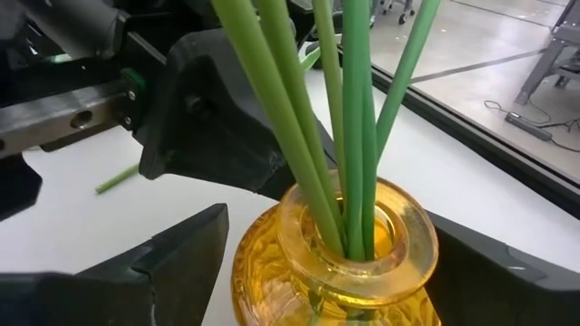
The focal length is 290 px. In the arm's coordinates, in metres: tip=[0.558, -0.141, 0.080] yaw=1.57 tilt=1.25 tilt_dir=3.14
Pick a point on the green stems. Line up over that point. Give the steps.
Green stems: pixel (349, 136)
Spot straight below the gripper: (311, 313)
Offset right in the image ~ 0.004 m
Offset up in the image ~ -0.014 m (measured in the arm's xy plane; from this camera angle, the point appears above the landing spot)
Image right, in the arm's axes = (cos(yaw), sin(yaw)) = (cos(1.57), sin(1.57)) = (0.001, 1.000)
Image up, in the arm's axes = (-sin(yaw), cos(yaw)) = (-1.000, 0.001)
Move = offset right * image right + offset up * image up = 0.004 * (0.001, 1.000) + (-0.014) * (-1.000, 0.001) = (0.014, 0.004) m
Target = tip + move = (0.558, -0.141) + (0.014, 0.004) = (0.572, -0.137) m
Distance to move = sqrt(0.014**2 + 0.004**2) = 0.015 m
Lined up to begin with (within 0.02 m)? 0.015 < 0.02, so yes
